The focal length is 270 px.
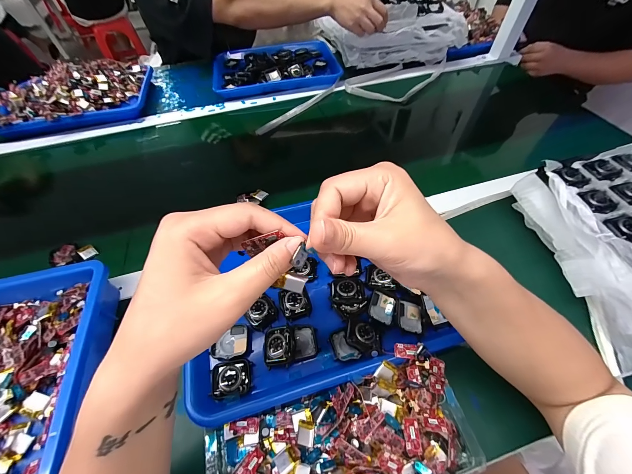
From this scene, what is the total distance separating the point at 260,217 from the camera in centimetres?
15.7

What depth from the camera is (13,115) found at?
0.616m

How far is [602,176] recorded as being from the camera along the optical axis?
0.390 metres

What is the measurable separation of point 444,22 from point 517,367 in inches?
30.19

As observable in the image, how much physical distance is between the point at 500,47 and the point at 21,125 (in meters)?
1.167

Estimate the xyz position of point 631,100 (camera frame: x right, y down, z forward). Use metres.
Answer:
(0.863, -0.372, 0.744)

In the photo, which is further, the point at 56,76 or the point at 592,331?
the point at 56,76

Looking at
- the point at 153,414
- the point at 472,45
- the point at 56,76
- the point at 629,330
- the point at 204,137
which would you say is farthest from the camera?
the point at 204,137

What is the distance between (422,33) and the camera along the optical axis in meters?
0.659

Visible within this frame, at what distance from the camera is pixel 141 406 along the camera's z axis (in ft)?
0.468

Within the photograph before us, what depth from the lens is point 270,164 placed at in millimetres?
1085

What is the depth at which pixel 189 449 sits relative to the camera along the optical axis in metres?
0.297

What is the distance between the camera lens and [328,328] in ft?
1.095

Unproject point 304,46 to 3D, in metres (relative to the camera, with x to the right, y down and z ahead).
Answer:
(-0.032, -0.562, 0.801)

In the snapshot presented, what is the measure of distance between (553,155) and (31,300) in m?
1.523

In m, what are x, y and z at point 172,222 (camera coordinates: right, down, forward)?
(-0.073, -0.007, 0.138)

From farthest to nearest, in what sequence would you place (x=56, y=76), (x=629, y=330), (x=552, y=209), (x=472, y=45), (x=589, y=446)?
(x=472, y=45) > (x=56, y=76) > (x=552, y=209) > (x=629, y=330) > (x=589, y=446)

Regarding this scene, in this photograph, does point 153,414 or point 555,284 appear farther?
point 555,284

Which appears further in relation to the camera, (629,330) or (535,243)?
(535,243)

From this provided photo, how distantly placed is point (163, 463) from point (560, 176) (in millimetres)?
555

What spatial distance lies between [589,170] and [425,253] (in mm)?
424

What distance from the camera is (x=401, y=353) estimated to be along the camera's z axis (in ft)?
0.934

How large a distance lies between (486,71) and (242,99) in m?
0.685
